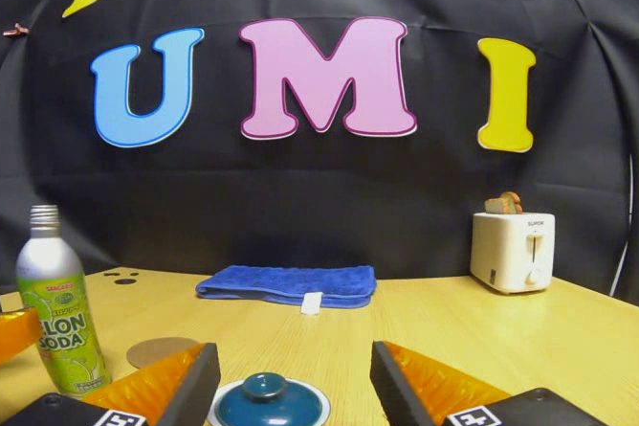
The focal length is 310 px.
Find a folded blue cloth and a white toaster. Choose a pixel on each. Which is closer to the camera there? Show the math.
Folded blue cloth: pixel (289, 284), depth: about 61.0 cm
White toaster: pixel (513, 250), depth: about 45.0 cm
Comparison: 45.0 < 61.0
Closer to the camera: white toaster
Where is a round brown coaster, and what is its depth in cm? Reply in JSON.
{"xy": [159, 350], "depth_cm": 31.8}
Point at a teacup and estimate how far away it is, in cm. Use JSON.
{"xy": [269, 414], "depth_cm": 13.7}
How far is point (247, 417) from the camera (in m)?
0.135
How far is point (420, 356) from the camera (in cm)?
11.9
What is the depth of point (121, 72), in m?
0.601
